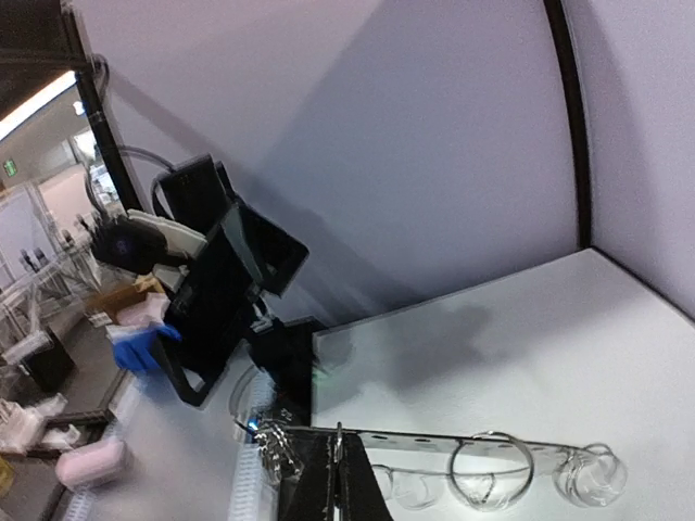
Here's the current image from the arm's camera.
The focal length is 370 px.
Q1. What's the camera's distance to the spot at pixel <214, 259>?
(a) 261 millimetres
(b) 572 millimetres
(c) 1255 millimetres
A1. a

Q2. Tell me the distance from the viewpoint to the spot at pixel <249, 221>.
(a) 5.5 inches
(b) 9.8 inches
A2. b

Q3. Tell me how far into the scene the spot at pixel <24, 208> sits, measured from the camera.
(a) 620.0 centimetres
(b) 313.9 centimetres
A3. b

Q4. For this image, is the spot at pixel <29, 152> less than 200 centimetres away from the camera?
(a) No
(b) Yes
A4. a

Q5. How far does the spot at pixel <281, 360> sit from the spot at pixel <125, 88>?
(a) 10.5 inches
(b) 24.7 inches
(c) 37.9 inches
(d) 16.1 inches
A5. b

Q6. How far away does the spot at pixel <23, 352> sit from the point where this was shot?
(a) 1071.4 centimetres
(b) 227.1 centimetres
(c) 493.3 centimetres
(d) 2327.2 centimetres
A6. b

